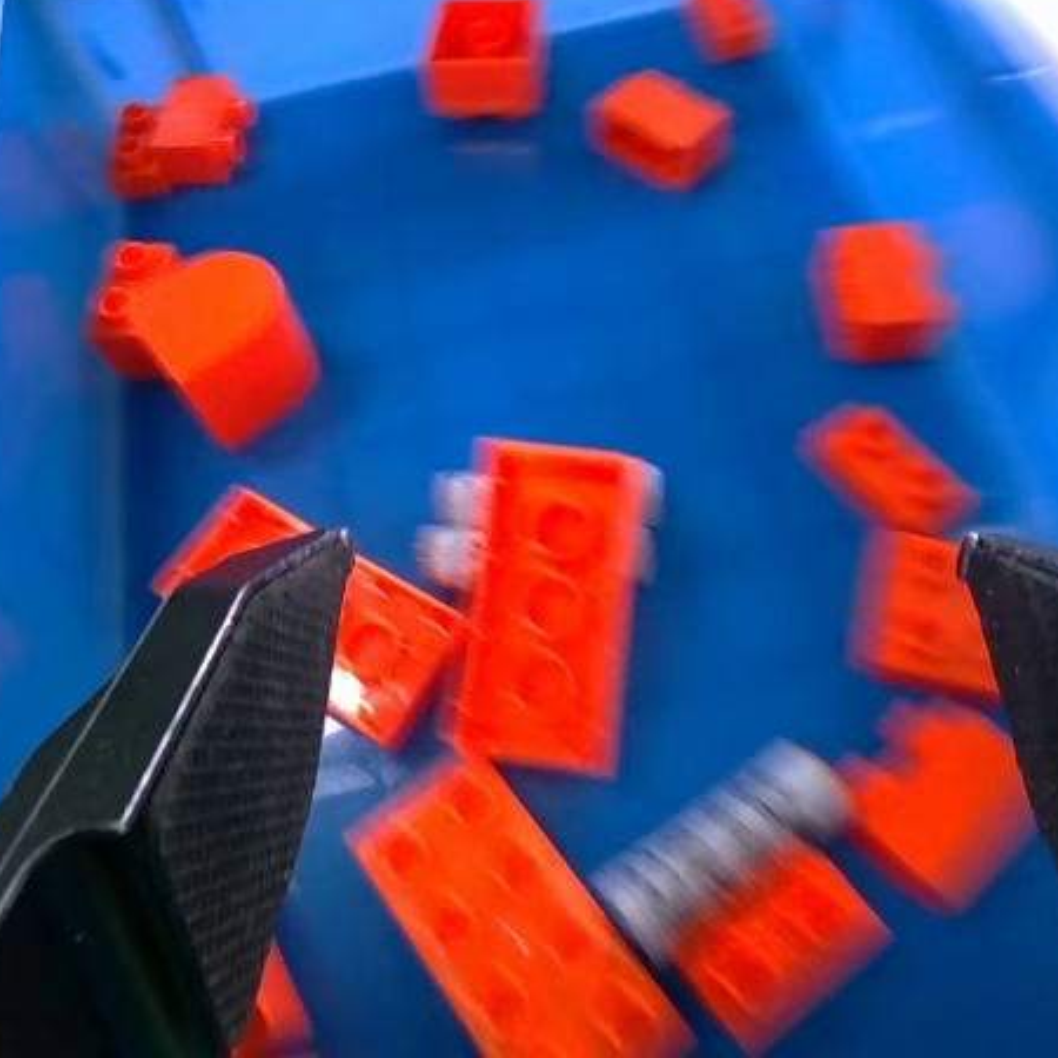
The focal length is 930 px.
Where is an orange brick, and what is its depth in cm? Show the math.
Pixel: (652, 123)
Endpoints: (599, 99), (721, 160)
Apparent span = √((721 − 599)² + (160 − 99)²) = 136 px
Physical span ≈ 3.8 cm
Depth = focal length × physical span / apparent span = 930 × 3.8 / 136 = 26.0 cm
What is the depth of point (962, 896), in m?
0.157
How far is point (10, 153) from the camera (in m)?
0.231
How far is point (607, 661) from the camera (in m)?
0.183
